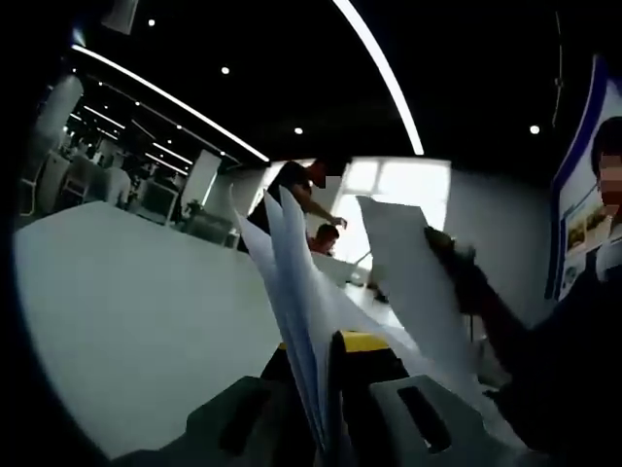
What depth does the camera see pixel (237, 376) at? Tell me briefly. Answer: Along the camera's viewing axis, pixel (237, 376) is 5.4 in out.
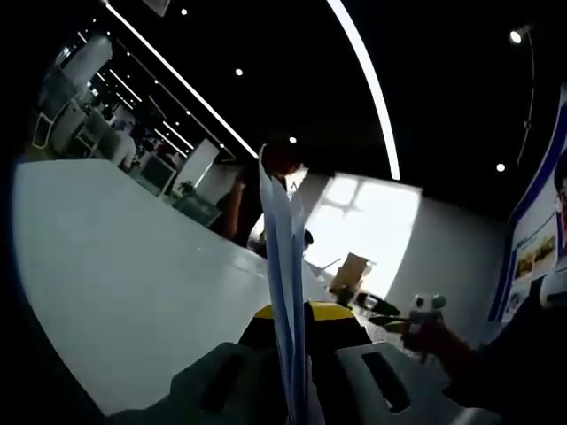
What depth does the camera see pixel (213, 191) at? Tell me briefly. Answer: Along the camera's viewing axis, pixel (213, 191) is 217.8 in out.
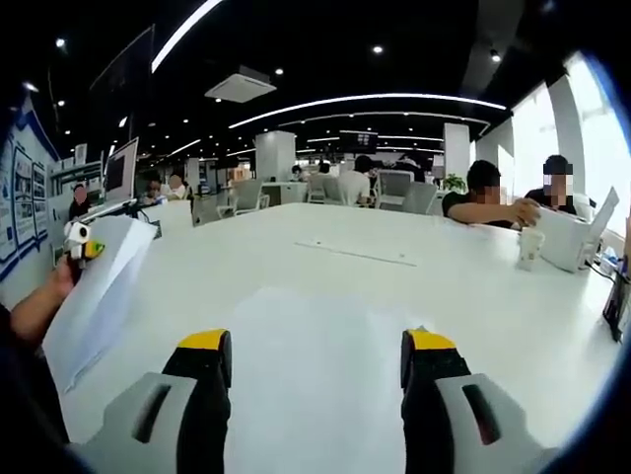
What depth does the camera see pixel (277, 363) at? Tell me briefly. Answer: Along the camera's viewing axis, pixel (277, 363) is 6.7 in out.
